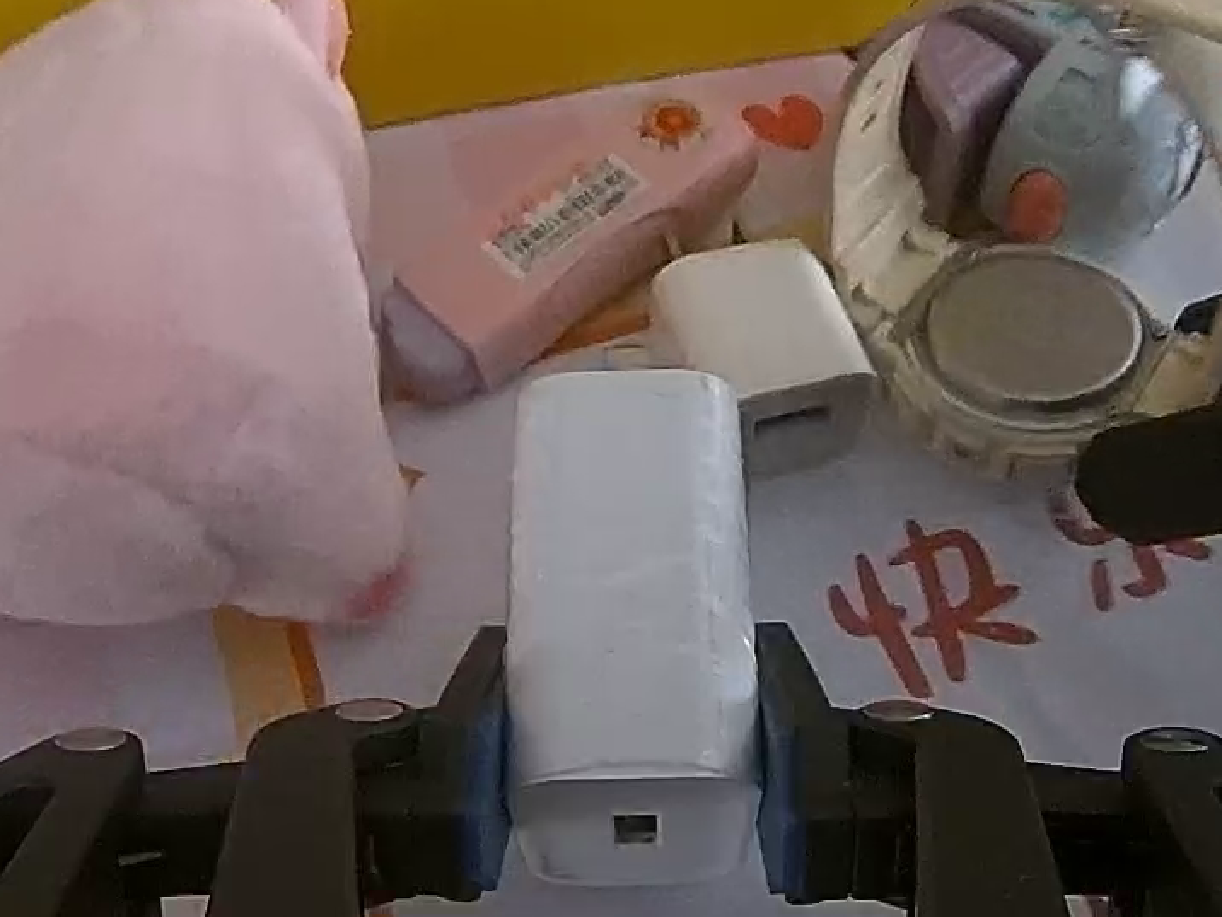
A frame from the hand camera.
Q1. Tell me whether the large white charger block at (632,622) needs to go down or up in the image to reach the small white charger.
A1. Up

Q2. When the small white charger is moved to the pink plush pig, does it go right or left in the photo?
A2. Left

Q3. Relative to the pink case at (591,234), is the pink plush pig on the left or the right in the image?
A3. Left

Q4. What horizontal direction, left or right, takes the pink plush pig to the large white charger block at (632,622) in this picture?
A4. Right

